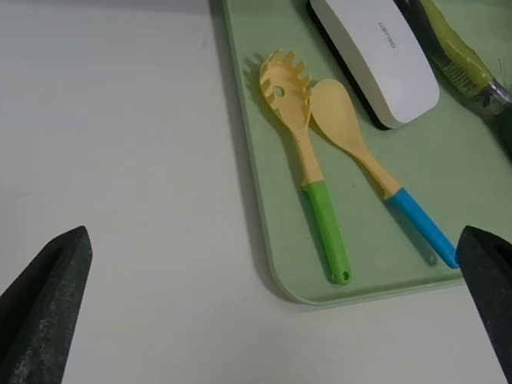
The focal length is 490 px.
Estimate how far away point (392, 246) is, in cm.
38.4
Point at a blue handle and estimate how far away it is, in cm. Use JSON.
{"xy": [402, 201], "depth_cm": 38.0}
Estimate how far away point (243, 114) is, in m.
0.357
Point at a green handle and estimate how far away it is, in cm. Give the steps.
Pixel: (317, 192)
Edges: (313, 183), (345, 284)
Apparent size = sqrt((345 - 313)^2 + (284 - 183)^2) = 106 px
Physical size: about 7.7 cm
Depth = focal length * physical size / apparent size = 490 * 7.7 / 106 = 35.6 cm
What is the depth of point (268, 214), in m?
0.352
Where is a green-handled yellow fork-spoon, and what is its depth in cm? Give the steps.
Pixel: (286, 91)
Edges: (274, 53), (341, 235)
Apparent size = sqrt((341 - 274)^2 + (235 - 53)^2) = 194 px
Physical size: about 14.3 cm
Depth = focal length * physical size / apparent size = 490 * 14.3 / 194 = 36.1 cm
